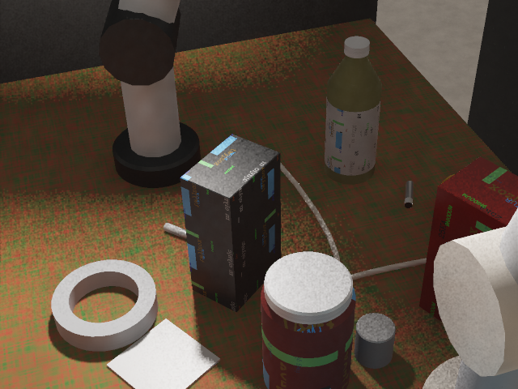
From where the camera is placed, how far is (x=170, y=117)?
101.7cm

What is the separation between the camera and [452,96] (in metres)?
2.409

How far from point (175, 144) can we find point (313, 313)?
1.391 ft

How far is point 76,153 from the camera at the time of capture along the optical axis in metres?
1.110

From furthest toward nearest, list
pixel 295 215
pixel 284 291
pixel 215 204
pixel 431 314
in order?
1. pixel 295 215
2. pixel 431 314
3. pixel 215 204
4. pixel 284 291

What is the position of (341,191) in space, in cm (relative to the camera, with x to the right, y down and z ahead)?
(10.6, -0.4, 103.3)

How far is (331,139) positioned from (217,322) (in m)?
0.291

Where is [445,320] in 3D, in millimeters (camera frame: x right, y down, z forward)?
(154, 104, 660)

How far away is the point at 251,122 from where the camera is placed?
3.797 ft

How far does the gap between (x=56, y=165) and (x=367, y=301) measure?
474 millimetres

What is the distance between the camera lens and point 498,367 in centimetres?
58.7

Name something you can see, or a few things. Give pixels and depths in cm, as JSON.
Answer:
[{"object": "battery", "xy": [175, 230], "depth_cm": 96.9}]

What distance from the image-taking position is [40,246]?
0.966 metres

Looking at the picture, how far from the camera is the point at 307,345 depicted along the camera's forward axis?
2.333ft

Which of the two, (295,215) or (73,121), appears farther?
(73,121)

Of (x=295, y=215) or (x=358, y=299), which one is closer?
(x=358, y=299)

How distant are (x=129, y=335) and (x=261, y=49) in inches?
24.88

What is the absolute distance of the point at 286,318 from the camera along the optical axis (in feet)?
2.302
